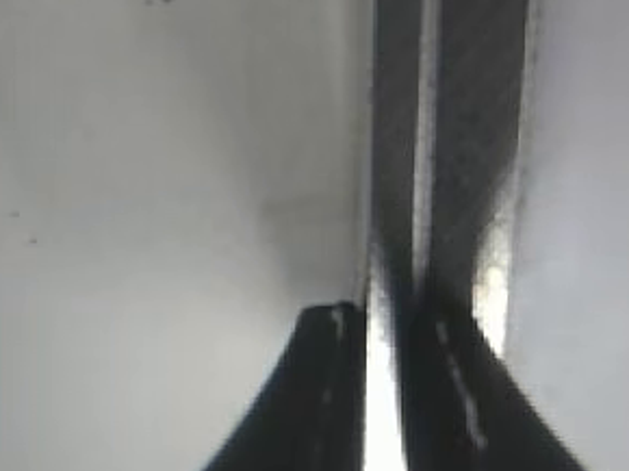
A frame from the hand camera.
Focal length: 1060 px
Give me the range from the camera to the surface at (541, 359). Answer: Around 5 inches.
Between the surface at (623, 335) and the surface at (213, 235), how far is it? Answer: Around 2 inches.
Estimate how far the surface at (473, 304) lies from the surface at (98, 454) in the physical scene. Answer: Around 2 inches.
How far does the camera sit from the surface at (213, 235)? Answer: Around 5 inches.
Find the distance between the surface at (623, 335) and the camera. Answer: Around 5 inches.
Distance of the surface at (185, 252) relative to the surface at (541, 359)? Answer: Around 2 inches.
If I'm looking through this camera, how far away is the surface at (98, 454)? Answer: Around 5 inches.
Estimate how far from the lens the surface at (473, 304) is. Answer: Around 5 inches.
